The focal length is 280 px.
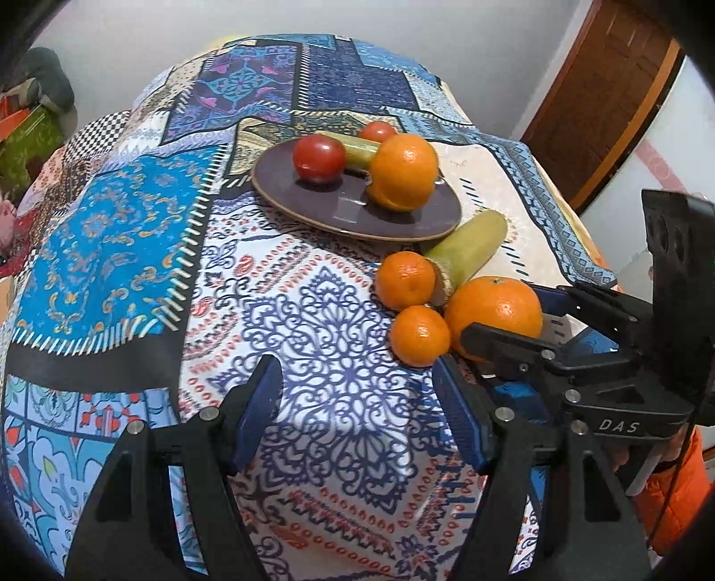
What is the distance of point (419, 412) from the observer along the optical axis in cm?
13.1

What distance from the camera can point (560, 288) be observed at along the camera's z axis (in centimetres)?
15.7

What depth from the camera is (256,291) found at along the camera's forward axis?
0.159 meters

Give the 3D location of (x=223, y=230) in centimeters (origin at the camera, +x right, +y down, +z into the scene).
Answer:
(-10.5, -4.5, 19.2)

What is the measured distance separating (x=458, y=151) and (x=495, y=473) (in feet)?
1.172

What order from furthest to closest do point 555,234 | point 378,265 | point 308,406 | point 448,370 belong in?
point 555,234, point 378,265, point 308,406, point 448,370

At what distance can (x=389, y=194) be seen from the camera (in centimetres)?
19.6

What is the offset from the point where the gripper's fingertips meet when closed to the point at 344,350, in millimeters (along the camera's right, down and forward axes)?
(-8, -1, 17)

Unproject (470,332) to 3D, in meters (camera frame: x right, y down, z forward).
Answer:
(0.056, 0.022, 0.130)

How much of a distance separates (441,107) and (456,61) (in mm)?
1292

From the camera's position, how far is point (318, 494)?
9.2 centimetres

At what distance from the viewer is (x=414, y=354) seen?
0.137 metres

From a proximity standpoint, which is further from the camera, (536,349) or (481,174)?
(481,174)

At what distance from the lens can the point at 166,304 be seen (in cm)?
13.8

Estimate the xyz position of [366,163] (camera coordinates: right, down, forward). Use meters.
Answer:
(0.007, -0.118, 0.241)

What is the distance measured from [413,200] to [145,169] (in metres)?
0.287

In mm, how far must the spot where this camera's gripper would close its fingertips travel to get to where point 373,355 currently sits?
21

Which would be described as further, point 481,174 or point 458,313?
point 481,174

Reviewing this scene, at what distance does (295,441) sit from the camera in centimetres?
11.0

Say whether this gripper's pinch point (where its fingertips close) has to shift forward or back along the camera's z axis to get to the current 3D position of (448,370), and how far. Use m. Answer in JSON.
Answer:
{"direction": "back", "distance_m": 0.034}

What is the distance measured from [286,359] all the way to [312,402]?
2.7cm

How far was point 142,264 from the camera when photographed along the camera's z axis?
0.151 m

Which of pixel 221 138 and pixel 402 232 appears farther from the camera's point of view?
pixel 221 138

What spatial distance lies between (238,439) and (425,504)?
0.095m

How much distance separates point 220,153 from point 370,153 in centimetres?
16.7

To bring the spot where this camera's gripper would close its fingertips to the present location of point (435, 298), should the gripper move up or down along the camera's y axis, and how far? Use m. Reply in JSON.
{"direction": "up", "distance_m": 0.029}

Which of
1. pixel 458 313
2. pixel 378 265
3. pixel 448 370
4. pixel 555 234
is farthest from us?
pixel 555 234
